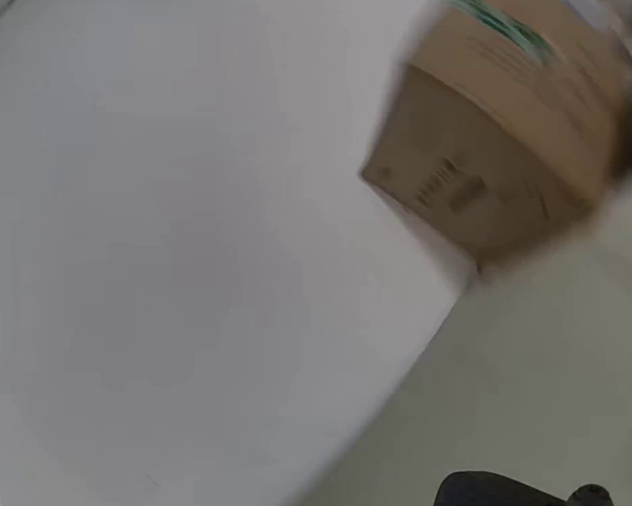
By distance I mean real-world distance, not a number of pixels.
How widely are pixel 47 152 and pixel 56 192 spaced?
0.201 meters

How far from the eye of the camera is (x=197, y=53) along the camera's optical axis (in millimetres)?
1349

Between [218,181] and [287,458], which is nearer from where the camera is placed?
[287,458]

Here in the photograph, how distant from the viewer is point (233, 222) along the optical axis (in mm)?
1238

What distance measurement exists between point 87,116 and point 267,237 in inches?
34.65

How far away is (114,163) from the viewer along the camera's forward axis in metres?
1.246

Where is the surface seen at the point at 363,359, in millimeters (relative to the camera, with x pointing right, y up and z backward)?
(159, -331, -1192)

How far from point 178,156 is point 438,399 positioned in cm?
110.3

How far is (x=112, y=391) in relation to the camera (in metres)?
1.102

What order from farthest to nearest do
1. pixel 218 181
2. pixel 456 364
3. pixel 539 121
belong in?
pixel 218 181 → pixel 456 364 → pixel 539 121

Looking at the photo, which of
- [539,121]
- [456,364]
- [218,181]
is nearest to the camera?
[539,121]

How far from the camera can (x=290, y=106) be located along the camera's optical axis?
4.354 ft

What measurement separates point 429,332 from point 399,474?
1.949ft

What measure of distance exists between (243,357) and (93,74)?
1.291 metres

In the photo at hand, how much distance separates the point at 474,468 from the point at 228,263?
92.5 cm

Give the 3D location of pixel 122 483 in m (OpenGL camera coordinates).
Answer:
(-0.628, -0.801, -1.042)

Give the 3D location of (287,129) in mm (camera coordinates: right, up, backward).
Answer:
(-87, 429, -1311)

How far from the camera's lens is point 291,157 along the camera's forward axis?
129.3cm

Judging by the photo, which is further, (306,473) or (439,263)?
(439,263)

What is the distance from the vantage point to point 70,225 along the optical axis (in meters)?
1.192

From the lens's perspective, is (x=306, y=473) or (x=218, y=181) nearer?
(x=306, y=473)

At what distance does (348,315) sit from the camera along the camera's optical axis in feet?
3.981

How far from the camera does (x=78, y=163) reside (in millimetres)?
1237
